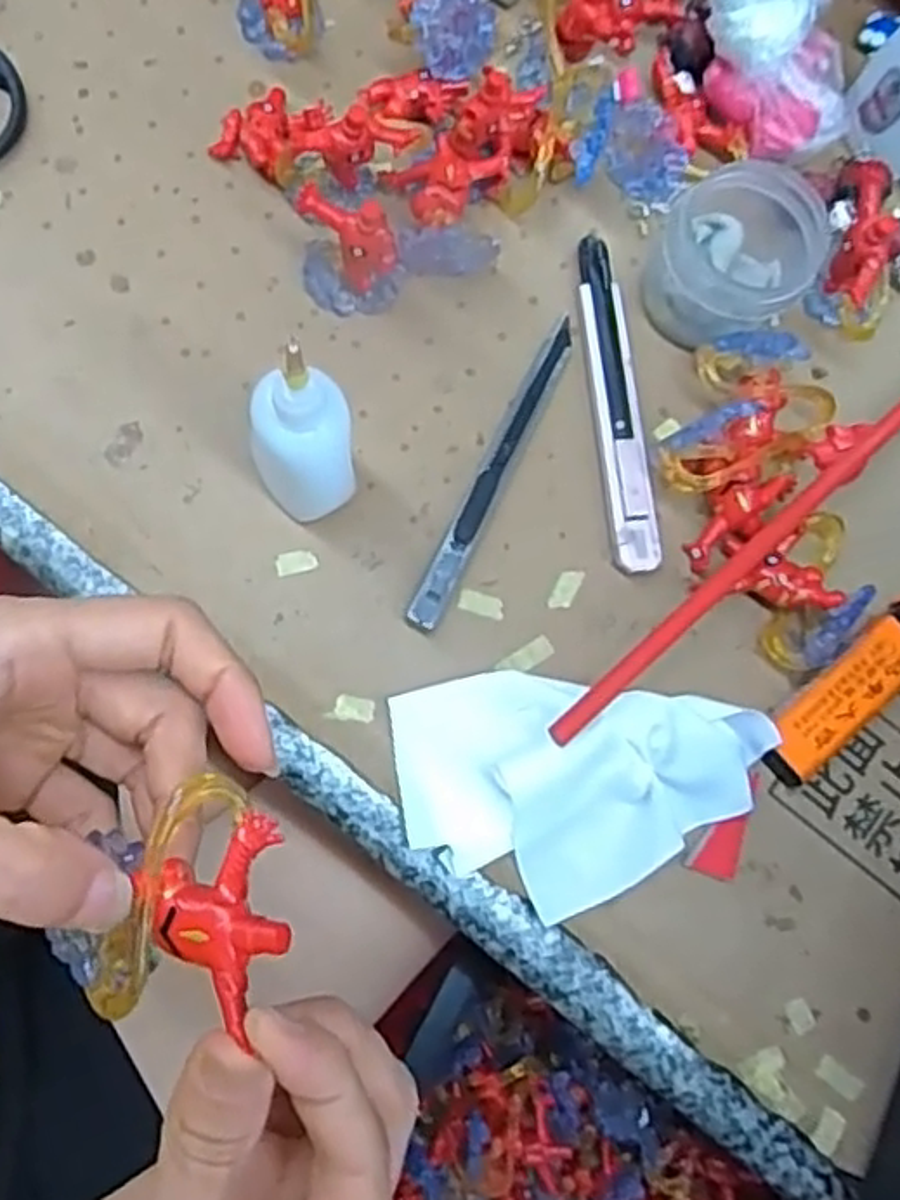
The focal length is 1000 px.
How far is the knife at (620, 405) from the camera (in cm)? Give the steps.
Edge pixels: (590, 232), (641, 575)
Physical span across the line of sight ~ 12.9 cm
Span in the image = sqrt((641 - 590)**2 + (575 - 232)**2) = 347 px
Distance from the camera = focal length * physical span / span in the image = 1000 * 12.9 / 347 = 37.2 cm
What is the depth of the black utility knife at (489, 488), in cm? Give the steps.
Edge pixels: (569, 323), (415, 630)
Physical span across the line of sight ~ 12.5 cm
Span in the image = sqrt((569 - 415)**2 + (630 - 323)**2) = 343 px
Distance from the camera = focal length * physical span / span in the image = 1000 * 12.5 / 343 = 36.4 cm
